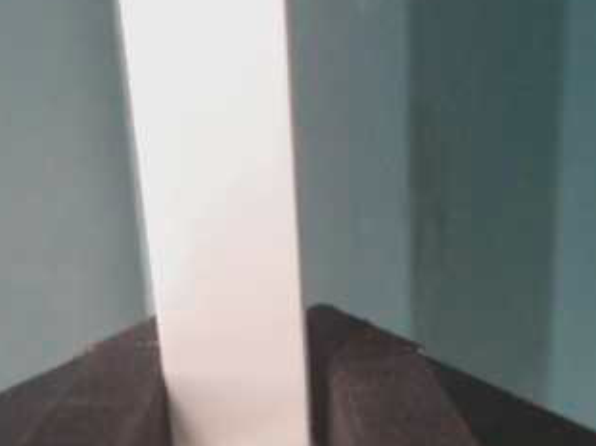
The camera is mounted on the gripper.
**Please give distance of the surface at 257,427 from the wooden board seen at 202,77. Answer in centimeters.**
3.7 cm

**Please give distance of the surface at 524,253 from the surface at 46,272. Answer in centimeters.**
11.0 cm

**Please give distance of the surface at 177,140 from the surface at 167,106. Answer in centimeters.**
0.3 cm

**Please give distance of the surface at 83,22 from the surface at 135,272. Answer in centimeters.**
5.9 cm

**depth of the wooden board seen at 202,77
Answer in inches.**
4.5 in

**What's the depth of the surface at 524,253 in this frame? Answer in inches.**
11.2 in

